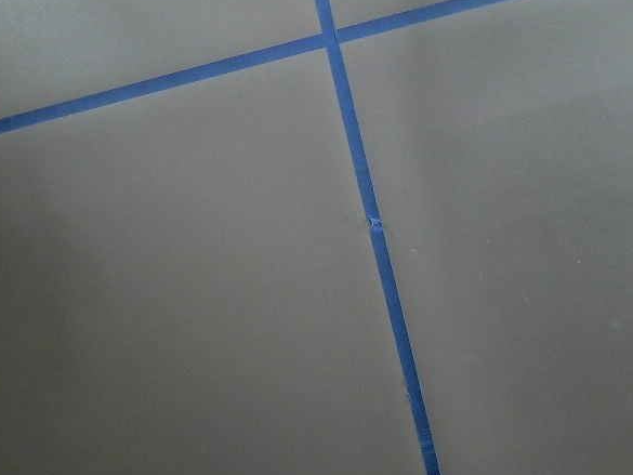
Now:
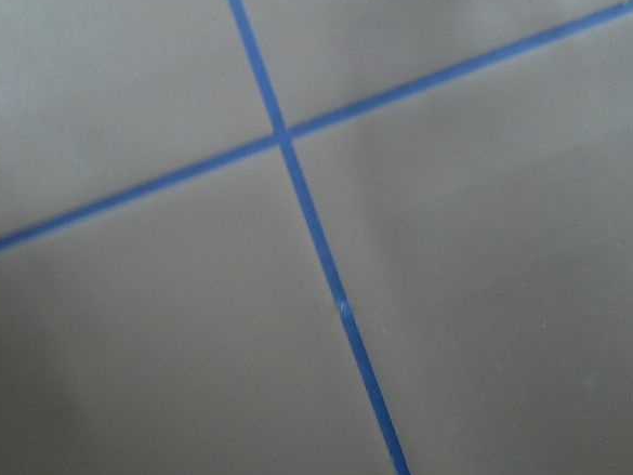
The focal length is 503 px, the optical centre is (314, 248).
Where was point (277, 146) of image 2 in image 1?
[323, 47]
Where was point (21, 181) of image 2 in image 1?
[47, 54]
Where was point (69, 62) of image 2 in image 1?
out of view
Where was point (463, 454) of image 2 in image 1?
[477, 383]
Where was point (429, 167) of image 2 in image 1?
[479, 86]
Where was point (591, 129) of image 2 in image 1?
out of view
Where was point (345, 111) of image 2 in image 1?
[400, 18]
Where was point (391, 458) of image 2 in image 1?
[404, 379]
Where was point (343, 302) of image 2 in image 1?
[375, 218]
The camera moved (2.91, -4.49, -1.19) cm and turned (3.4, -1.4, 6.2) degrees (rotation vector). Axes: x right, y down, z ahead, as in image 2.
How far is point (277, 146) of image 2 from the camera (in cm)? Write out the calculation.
Match in image 1: (323, 47)
Lens distortion: small
Without the rotation = (323, 47) rotated by (-3.4, 1.4, -6.2) degrees = (315, 80)
Disparity in y = 80 - 146 = -66 px
Pixels from centre = 80 - 248 = -168 px
Depth = (focal length * move down - pixels from centre * move ahead) / disparity = (503 * (-4.49) - (-168) * (-1.19)) / (-66) = (-2258.47 - 199.92) / (-66) = -2458.39 / (-66) = 37.2 cm
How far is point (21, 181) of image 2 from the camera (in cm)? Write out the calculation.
Match in image 1: (47, 54)
Lens distortion: small
Without the rotation = (47, 54) rotated by (-3.4, 1.4, -6.2) degrees = (50, 118)
Disparity in y = 118 - 181 = -63 px
Pixels from centre = 118 - 248 = -130 px
Depth = (focal length * move down - pixels from centre * move ahead) / disparity = (503 * (-4.49) - (-130) * (-1.19)) / (-63) = (-2258.47 - 154.7) / (-63) = -2413.17 / (-63) = 38.3 cm
